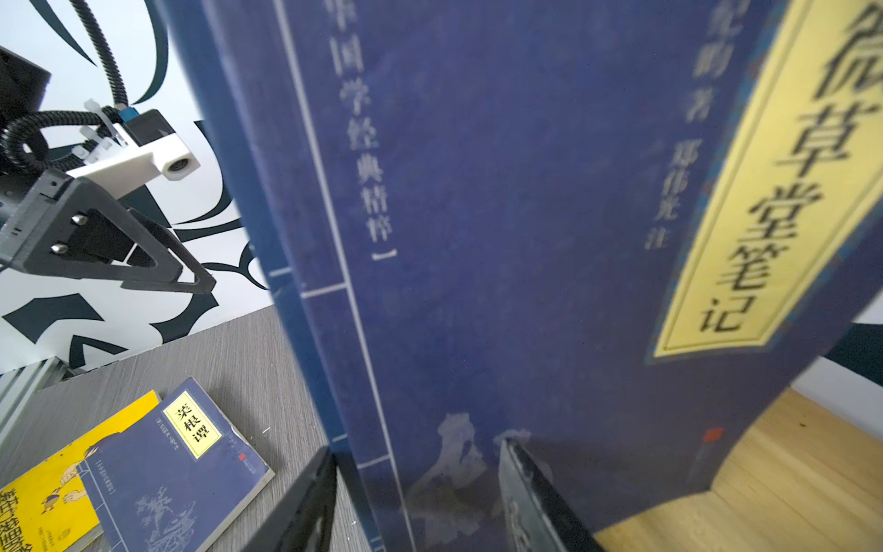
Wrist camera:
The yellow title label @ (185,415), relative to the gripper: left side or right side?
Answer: Left
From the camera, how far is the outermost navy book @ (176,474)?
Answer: 341mm
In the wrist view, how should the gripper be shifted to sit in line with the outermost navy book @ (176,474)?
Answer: 268mm left, 246mm down
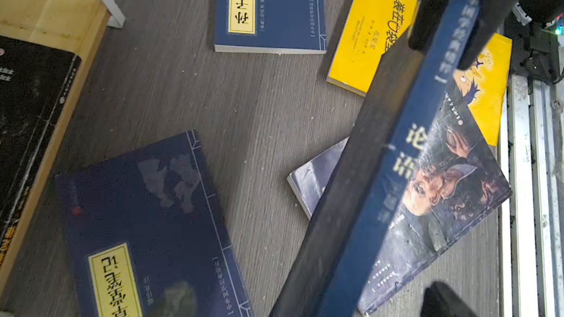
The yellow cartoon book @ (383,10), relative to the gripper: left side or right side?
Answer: Right
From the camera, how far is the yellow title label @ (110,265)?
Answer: 300mm
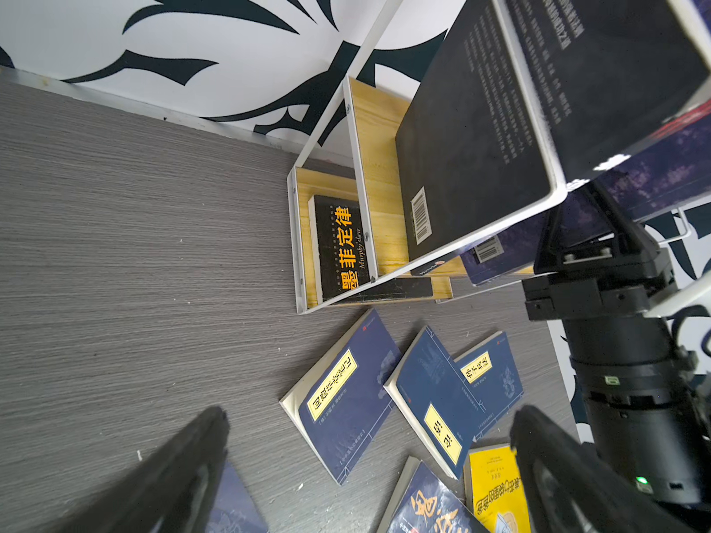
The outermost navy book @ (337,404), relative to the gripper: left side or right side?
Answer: Left
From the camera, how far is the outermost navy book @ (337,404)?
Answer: 404mm
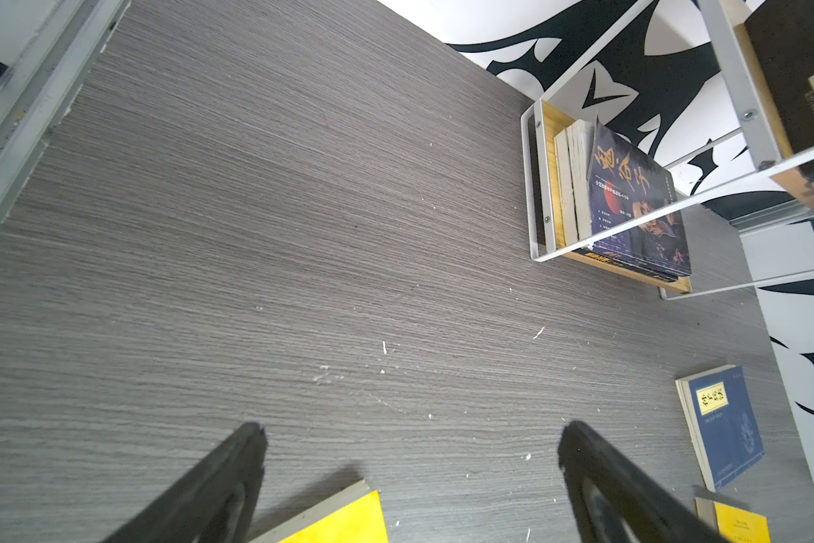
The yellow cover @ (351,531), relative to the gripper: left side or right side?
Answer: Left
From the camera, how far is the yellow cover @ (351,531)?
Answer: 198mm
